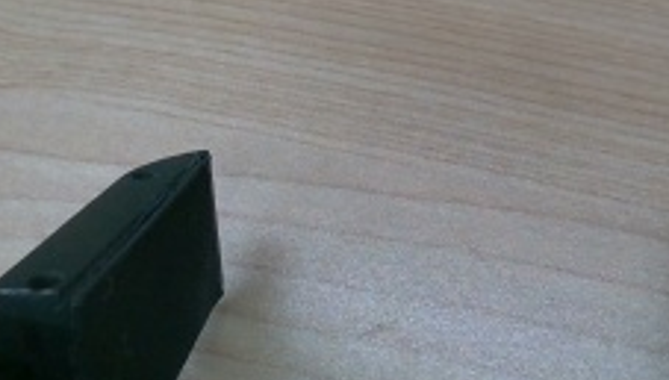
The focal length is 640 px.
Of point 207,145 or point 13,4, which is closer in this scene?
point 207,145

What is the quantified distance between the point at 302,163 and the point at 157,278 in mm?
45

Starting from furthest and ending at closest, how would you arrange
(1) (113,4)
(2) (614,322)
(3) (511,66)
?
(1) (113,4), (3) (511,66), (2) (614,322)

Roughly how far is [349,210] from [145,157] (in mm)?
39

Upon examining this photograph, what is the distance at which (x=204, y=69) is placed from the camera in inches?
4.99

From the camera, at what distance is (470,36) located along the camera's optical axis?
0.12 metres

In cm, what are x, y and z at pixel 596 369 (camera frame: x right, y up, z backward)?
(3.9, -2.7, -9.4)

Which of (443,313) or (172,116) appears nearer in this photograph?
(443,313)

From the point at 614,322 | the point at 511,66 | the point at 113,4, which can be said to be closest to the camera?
the point at 614,322

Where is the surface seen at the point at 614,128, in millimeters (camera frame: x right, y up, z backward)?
(50, 11, -108)

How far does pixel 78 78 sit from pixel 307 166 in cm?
5.1

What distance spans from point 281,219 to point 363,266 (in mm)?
17

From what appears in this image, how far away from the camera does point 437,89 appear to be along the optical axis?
117 mm

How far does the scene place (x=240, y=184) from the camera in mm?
116

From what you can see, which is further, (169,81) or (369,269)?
(169,81)

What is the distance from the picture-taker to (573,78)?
0.11 m

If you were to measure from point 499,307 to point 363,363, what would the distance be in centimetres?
2.3

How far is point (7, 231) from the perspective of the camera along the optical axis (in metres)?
0.12

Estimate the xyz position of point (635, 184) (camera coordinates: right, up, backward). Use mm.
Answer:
(51, 1, -104)

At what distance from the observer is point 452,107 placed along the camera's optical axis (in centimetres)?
11.5

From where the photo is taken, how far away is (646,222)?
101 millimetres

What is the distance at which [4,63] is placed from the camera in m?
0.14
